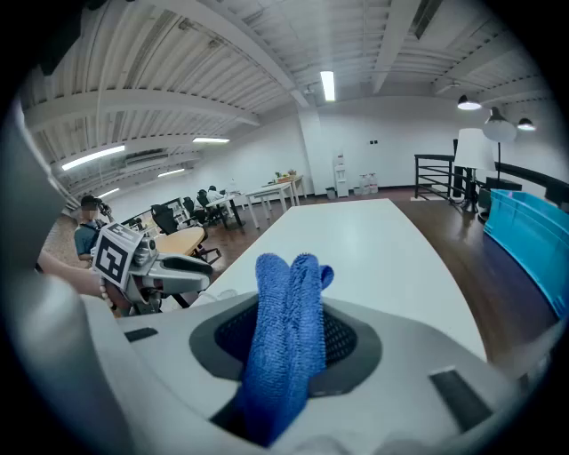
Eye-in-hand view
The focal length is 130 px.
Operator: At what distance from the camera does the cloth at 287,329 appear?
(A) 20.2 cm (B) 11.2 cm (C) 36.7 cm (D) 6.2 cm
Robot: D
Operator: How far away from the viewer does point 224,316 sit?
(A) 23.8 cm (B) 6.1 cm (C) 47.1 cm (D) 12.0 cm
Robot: B
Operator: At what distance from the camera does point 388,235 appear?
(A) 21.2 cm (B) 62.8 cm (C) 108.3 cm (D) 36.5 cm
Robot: D
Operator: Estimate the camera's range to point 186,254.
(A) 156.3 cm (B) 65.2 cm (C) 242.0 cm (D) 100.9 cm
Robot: B
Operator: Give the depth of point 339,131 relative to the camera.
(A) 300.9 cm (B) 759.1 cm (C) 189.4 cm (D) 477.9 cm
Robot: A
